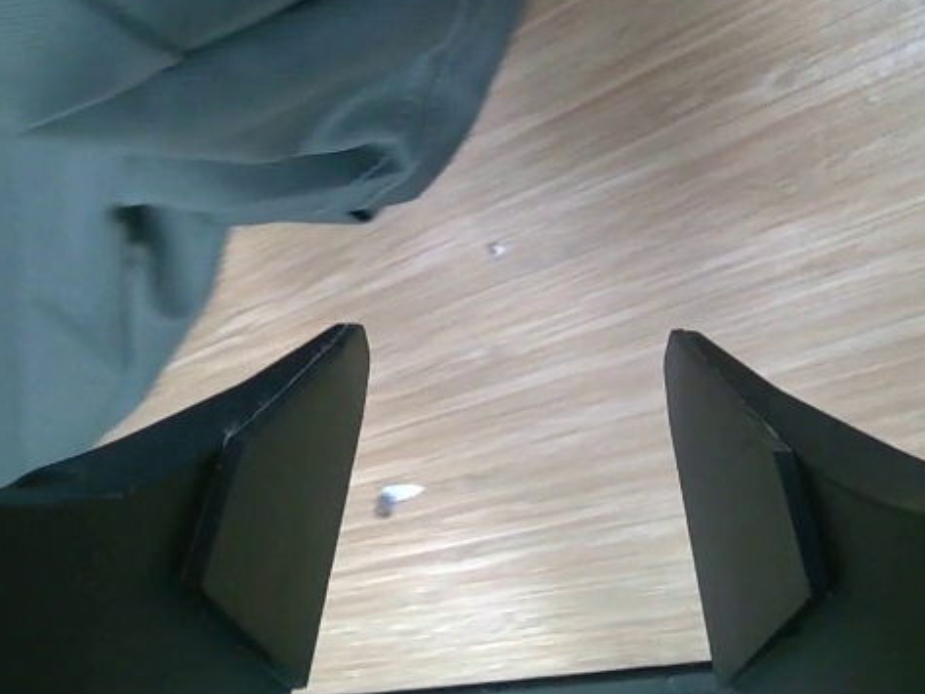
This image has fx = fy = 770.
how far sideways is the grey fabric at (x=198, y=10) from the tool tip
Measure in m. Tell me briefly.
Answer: Maybe 0.050 metres left.
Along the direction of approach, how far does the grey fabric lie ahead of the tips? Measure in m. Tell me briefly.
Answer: 0.026 metres more.
